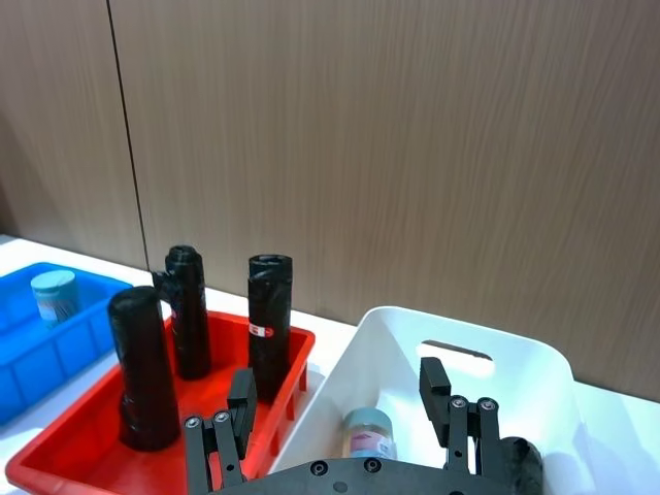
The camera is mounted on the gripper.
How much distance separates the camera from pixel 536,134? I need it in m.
Roughly 0.43 m
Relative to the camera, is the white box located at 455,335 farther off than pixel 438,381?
Yes
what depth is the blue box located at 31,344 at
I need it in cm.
Roughly 42 cm
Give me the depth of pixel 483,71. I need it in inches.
Roughly 17 in
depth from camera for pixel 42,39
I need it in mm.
Roughly 616 mm
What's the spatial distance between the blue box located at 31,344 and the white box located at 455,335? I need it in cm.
Roughly 45 cm
